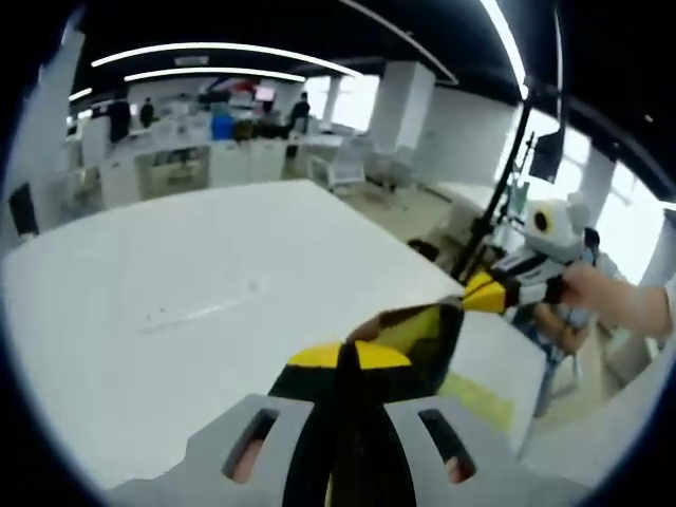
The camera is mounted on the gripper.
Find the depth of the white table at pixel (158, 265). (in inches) 14.9 in
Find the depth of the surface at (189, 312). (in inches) 12.6 in
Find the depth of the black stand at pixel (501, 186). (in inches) 23.1 in
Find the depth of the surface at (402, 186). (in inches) 129.4 in
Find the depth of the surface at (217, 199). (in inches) 27.6 in
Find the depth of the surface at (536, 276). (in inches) 6.9 in
